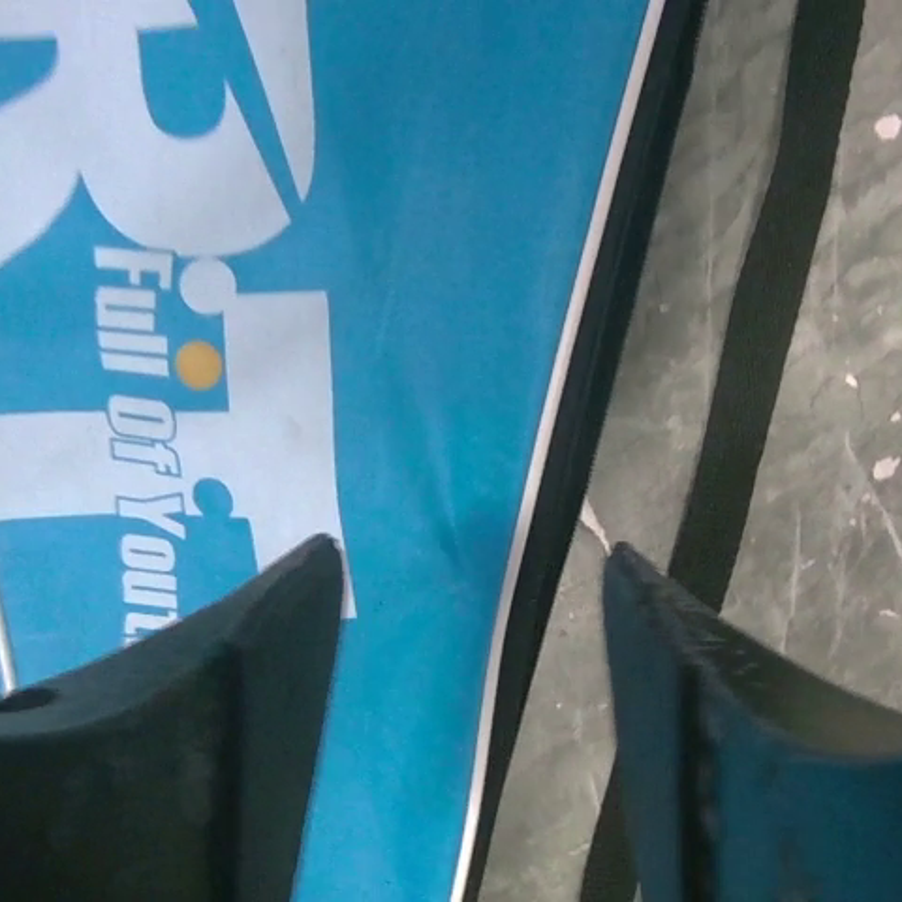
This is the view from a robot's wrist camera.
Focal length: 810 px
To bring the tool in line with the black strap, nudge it right.
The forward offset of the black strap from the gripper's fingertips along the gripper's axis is 13.9 cm.
